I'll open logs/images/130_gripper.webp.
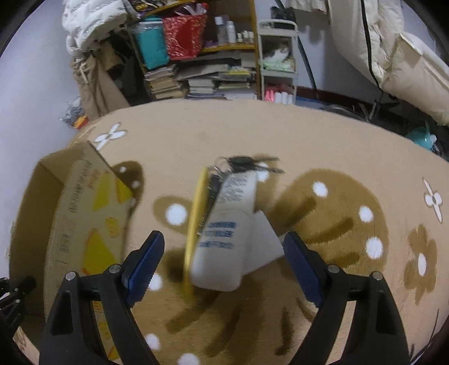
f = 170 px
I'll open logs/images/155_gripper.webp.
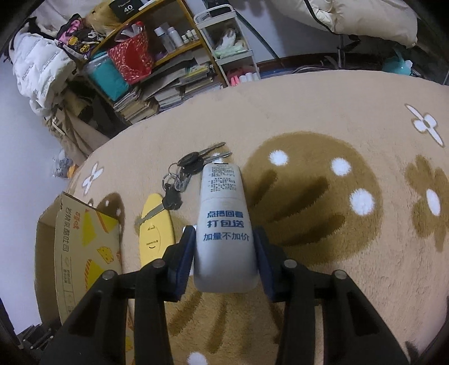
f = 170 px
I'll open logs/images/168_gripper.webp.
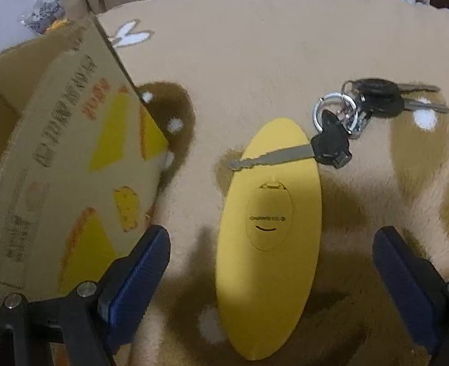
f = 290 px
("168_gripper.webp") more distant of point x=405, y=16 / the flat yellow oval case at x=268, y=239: Point x=405, y=16.
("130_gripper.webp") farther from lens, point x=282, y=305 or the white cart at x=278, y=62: The white cart at x=278, y=62.
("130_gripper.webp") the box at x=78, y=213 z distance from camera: 11.6 centimetres.
